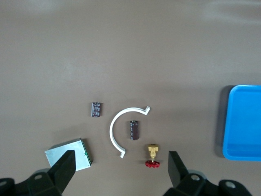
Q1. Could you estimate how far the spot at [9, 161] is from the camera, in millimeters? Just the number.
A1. 562

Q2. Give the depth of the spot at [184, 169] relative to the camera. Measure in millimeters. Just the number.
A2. 117

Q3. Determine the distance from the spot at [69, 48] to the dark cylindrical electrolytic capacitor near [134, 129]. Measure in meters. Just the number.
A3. 0.35

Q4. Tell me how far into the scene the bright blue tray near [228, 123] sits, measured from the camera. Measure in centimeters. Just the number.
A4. 53

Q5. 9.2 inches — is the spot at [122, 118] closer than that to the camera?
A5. no

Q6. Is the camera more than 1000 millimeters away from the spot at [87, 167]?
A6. no

